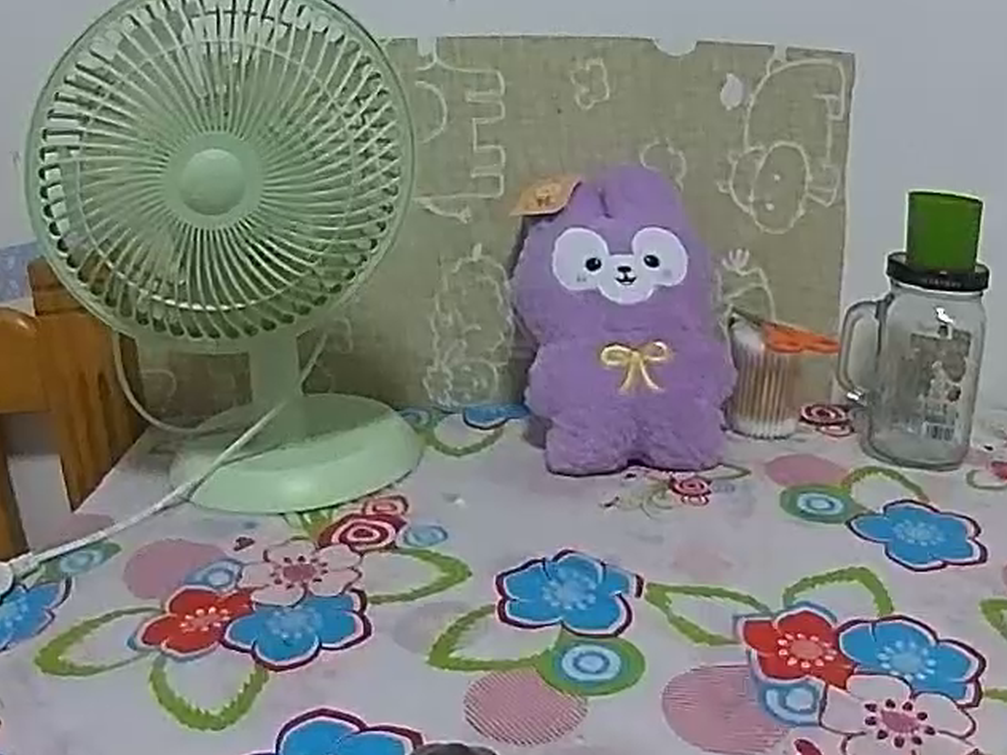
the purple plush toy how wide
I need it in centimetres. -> I'd say 12.5 cm.
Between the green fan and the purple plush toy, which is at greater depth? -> The purple plush toy is the more distant one.
